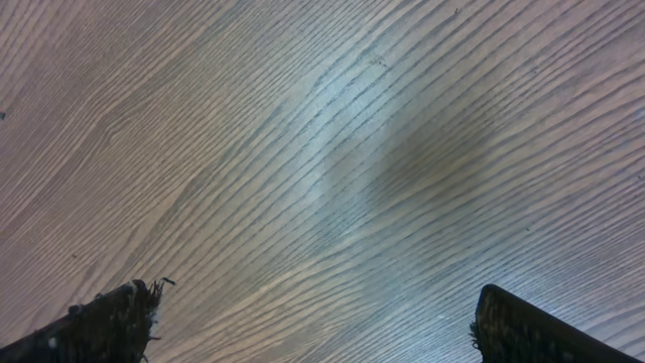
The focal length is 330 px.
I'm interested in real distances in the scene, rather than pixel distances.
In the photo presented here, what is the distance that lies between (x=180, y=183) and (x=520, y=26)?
0.997 feet

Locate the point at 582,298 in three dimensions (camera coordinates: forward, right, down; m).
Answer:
(0.251, 0.203, 0.092)

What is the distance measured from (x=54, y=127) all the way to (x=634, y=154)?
0.498m

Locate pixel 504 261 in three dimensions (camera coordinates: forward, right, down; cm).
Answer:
(25.8, 14.7, 6.5)

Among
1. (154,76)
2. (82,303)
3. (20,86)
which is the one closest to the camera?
(154,76)

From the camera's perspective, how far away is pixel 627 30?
8.57 inches

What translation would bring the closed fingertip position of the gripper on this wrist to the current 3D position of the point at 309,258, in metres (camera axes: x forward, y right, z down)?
(0.197, -0.008, 0.035)

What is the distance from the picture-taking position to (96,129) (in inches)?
12.41

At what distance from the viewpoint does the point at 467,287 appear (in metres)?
0.267

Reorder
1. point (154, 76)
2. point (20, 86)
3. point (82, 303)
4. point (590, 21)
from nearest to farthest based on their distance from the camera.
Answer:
point (590, 21) → point (154, 76) → point (20, 86) → point (82, 303)

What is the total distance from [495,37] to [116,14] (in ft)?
1.044

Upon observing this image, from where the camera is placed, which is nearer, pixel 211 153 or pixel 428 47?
pixel 428 47

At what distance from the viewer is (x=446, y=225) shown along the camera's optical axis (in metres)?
0.262

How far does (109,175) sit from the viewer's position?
321 millimetres

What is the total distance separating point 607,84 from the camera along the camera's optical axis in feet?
0.737

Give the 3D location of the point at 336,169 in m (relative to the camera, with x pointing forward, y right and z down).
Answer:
(0.273, 0.014, -0.008)

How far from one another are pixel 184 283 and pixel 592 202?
35.6cm

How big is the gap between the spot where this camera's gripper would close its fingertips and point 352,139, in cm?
18.7

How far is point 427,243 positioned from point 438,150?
0.250 feet

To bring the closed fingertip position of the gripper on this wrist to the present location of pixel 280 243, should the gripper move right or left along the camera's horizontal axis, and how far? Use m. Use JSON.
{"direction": "left", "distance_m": 0.035}

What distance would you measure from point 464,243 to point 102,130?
345 mm

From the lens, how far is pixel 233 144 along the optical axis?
0.288 metres

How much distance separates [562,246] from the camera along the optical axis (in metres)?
0.247

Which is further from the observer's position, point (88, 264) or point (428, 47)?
point (88, 264)

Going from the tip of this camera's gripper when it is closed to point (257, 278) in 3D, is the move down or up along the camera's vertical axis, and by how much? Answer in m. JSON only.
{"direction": "down", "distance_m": 0.058}

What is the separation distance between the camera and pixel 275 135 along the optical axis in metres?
0.279

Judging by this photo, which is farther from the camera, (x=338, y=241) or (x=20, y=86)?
(x=20, y=86)
